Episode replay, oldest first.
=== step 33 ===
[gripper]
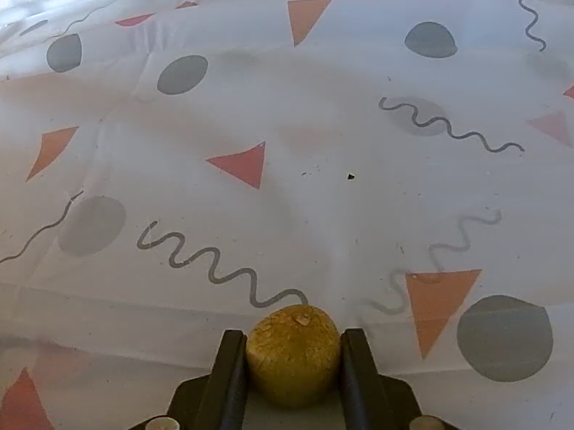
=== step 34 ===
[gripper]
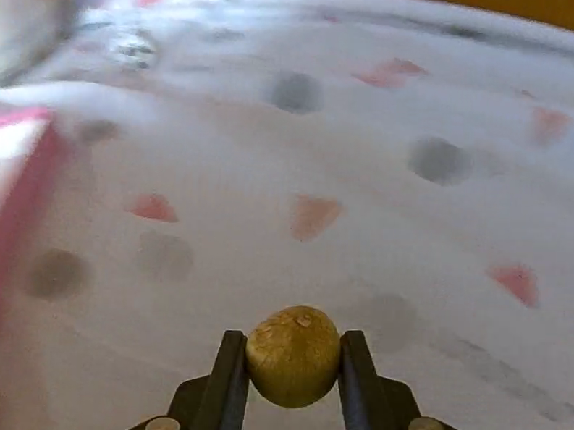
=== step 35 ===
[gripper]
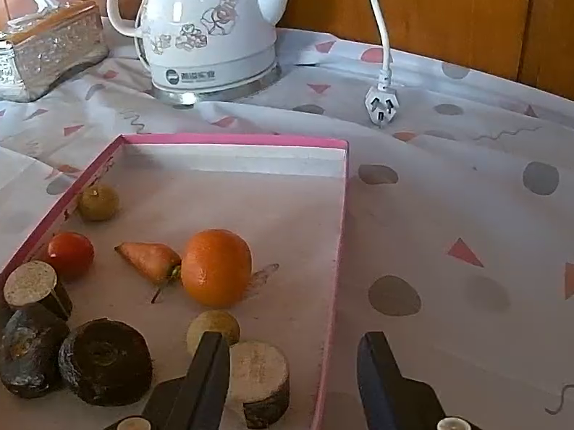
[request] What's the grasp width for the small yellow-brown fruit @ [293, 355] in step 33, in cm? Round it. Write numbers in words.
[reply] two centimetres
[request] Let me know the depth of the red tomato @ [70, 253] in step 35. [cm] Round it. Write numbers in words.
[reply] twenty-four centimetres
